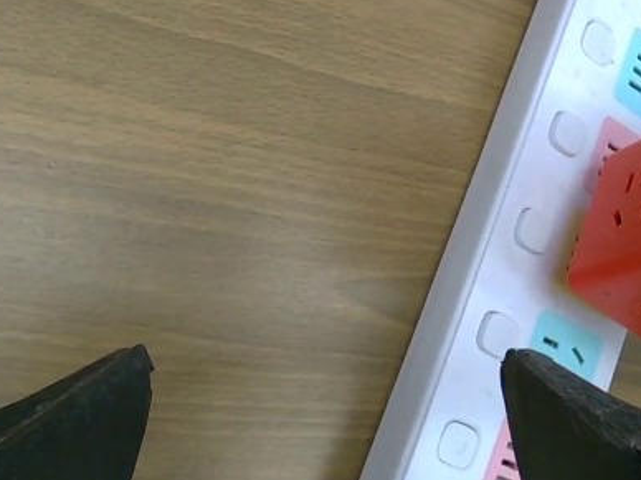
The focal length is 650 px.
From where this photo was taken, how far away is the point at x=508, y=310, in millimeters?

About 231 mm

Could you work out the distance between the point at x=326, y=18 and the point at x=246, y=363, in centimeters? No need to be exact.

About 13 cm

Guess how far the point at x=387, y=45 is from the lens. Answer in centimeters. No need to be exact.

About 26 cm

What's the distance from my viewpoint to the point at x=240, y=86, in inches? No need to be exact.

About 9 in

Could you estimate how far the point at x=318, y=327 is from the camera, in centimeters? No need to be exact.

About 24 cm

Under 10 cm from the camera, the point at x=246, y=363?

No

